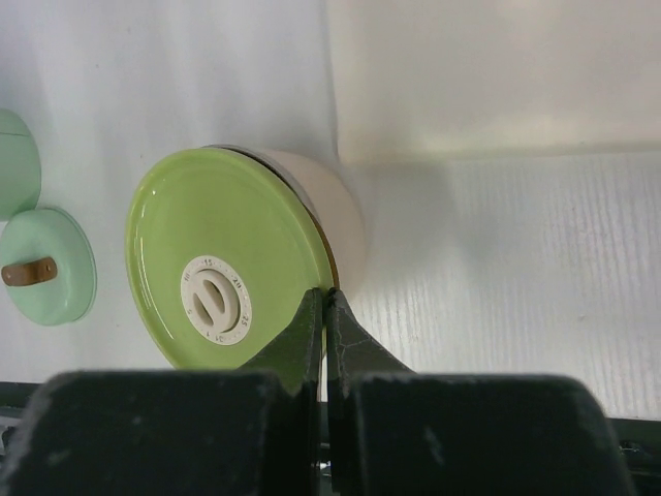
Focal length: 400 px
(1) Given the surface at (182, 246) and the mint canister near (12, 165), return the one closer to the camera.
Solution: The surface at (182, 246)
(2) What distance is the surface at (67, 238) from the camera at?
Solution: 34.0 centimetres
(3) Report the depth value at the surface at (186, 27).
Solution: 27.0 centimetres
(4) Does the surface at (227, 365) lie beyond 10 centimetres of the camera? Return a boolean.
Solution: True
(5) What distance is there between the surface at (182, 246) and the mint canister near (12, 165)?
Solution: 27.3 centimetres
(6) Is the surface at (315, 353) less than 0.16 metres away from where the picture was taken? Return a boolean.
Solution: True
